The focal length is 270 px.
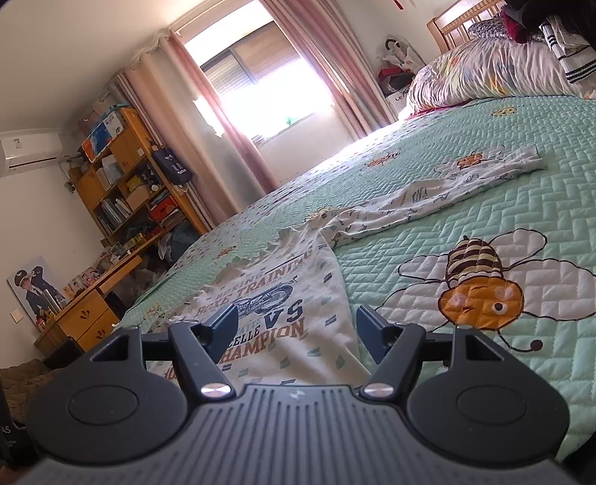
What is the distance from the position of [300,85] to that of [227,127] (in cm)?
108.8

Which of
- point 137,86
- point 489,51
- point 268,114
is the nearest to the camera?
point 489,51

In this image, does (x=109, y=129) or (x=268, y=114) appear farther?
(x=268, y=114)

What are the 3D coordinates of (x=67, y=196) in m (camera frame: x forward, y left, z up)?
(2.053, 2.313, 0.466)

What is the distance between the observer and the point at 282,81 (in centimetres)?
284.5

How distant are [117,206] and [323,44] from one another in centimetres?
247.4

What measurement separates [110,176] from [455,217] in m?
2.795

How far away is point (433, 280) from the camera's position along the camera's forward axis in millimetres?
223

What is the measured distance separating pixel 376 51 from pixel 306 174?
5.473 ft

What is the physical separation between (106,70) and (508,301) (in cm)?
332.5

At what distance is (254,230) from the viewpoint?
945mm

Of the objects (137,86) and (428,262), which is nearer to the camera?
(428,262)

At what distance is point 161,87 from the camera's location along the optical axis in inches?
85.57

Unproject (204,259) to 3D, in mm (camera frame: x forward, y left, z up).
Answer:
(1053, 370, -65)

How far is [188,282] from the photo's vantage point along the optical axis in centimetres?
82.4

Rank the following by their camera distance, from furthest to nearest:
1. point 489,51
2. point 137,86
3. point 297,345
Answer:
point 137,86, point 489,51, point 297,345

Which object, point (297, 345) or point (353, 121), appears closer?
point (297, 345)

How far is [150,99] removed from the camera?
2235 mm

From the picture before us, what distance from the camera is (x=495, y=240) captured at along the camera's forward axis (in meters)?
0.207

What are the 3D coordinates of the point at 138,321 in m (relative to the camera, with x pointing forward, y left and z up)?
(0.743, 0.499, -0.244)

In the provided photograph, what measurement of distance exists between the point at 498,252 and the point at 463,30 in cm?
171.4

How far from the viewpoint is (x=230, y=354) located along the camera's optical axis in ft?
0.989

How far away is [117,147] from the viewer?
6.872ft
